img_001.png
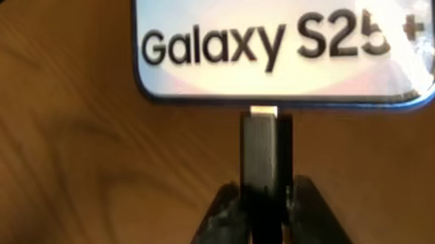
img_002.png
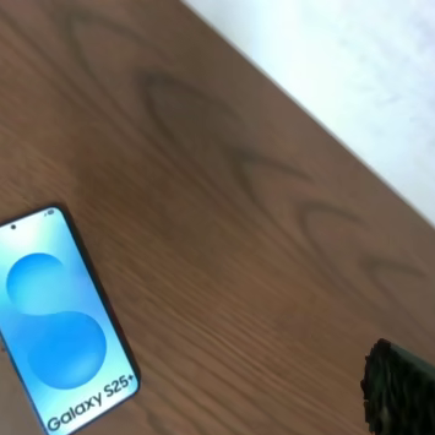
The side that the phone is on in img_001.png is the right.
